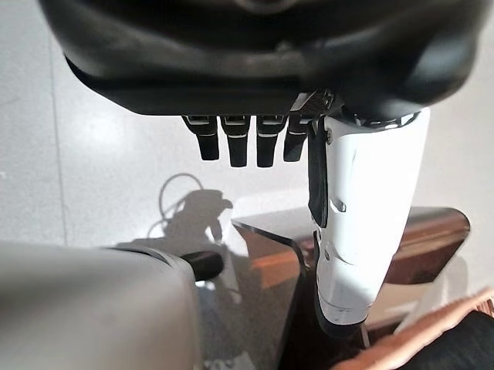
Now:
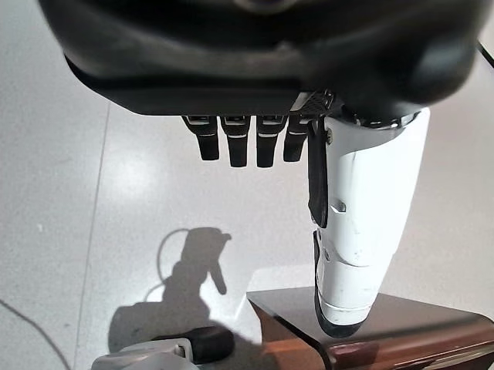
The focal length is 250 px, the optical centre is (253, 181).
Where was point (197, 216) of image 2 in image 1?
[172, 151]
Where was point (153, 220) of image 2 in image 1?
[125, 157]
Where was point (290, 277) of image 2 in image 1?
[272, 202]
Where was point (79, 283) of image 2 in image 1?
[59, 225]
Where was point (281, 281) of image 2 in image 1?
[264, 206]
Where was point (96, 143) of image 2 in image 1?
[44, 79]
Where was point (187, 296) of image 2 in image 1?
[172, 227]
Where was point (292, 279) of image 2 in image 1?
[274, 203]
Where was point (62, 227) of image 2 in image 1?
[27, 173]
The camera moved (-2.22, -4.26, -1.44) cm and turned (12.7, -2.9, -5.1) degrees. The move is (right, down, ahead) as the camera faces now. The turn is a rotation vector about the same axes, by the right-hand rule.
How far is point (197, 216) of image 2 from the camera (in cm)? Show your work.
Match in image 1: (172, 151)
Lens distortion: small
With the camera's turn undone = (172, 151) rotated by (-12.7, 2.9, 5.1) degrees = (187, 200)
Shift in y = 200 - 216 = -16 px
Pixels from centre = 200 - 181 = 19 px
Depth = (focal length * move down - pixels from centre * move ahead) / shift = (250 * (-4.26) - 19 * (-1.44)) / (-16) = (-1065 - (-27.36)) / (-16) = -1037.64 / (-16) = 64.9 cm
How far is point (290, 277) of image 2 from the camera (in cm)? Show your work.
Match in image 1: (272, 202)
Lens distortion: small
With the camera's turn undone = (272, 202) rotated by (-12.7, 2.9, 5.1) degrees = (281, 262)
Shift in y = 262 - 277 = -15 px
Pixels from centre = 262 - 181 = 81 px
Depth = (focal length * move down - pixels from centre * move ahead) / shift = (250 * (-4.26) - 81 * (-1.44)) / (-15) = (-1065 - (-116.64)) / (-15) = -948.36 / (-15) = 63.2 cm
